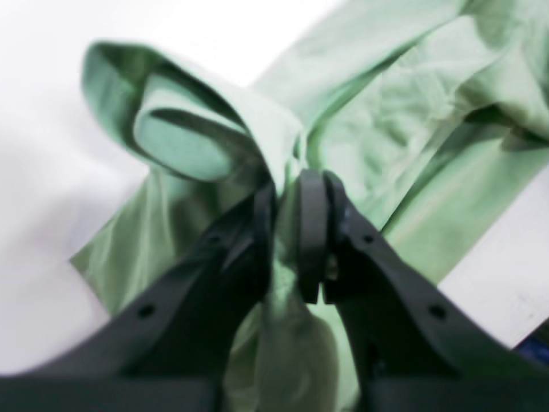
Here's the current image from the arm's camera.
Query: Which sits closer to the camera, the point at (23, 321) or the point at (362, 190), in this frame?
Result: the point at (362, 190)
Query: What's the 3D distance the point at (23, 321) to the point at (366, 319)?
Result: 22.2 centimetres
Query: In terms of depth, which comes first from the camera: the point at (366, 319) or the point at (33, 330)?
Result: the point at (366, 319)
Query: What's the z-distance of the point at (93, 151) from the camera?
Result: 19.6 centimetres
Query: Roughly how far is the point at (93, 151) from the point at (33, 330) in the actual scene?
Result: 11.8 centimetres
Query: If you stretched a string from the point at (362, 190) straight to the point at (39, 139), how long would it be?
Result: 19.4 centimetres
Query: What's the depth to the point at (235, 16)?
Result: 18.9 centimetres
